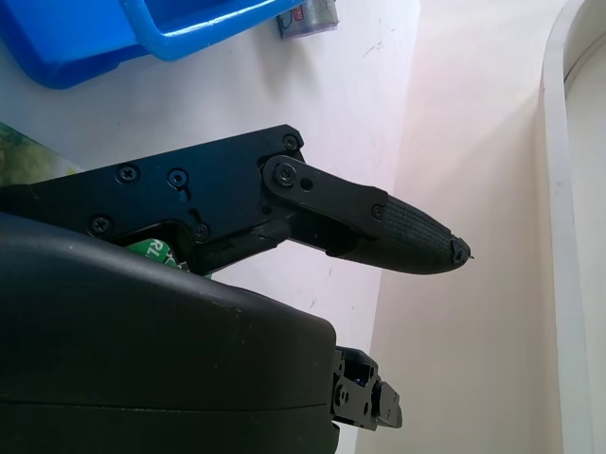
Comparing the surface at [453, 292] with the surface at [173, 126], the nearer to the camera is the surface at [173, 126].
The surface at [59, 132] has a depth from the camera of 17 cm.
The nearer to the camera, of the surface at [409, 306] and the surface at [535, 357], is the surface at [535, 357].
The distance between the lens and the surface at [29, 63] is 15 cm.
